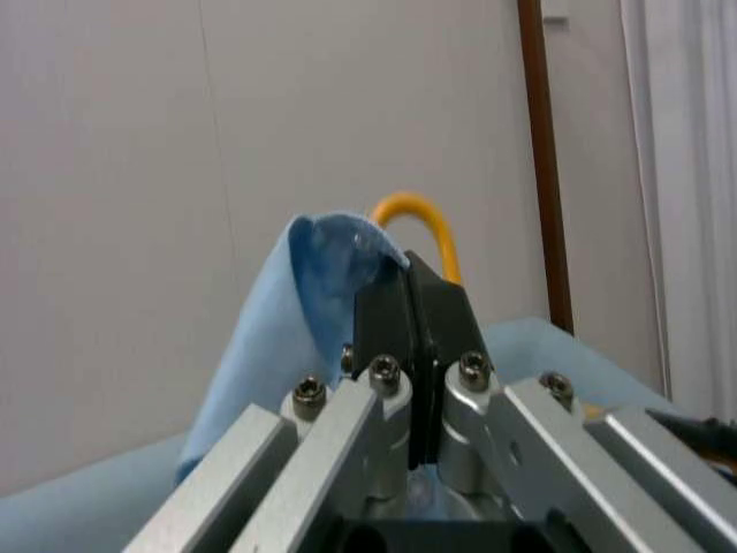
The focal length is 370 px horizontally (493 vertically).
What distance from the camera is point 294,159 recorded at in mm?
709

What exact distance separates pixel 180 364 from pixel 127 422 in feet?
0.332

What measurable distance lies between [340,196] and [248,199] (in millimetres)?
175

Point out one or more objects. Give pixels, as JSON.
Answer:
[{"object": "blue cloth", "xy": [311, 323]}, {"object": "yellow hook", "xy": [437, 225]}]

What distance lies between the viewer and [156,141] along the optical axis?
624 mm

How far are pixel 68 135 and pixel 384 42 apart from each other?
58.1 centimetres

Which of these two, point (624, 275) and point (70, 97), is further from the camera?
point (624, 275)

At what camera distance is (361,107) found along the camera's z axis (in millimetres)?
757

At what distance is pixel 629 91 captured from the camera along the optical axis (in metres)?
1.030

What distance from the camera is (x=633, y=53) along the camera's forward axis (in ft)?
3.330

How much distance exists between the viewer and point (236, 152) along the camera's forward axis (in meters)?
0.674

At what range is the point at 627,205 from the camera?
1021 mm

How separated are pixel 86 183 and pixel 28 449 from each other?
31.3cm

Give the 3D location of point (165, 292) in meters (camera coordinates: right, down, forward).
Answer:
(-0.336, 0.018, 0.622)

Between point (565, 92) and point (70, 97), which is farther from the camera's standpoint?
point (565, 92)

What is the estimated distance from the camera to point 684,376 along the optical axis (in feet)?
3.239

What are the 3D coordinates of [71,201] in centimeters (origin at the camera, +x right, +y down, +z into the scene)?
(-45.9, -9.0, 57.7)
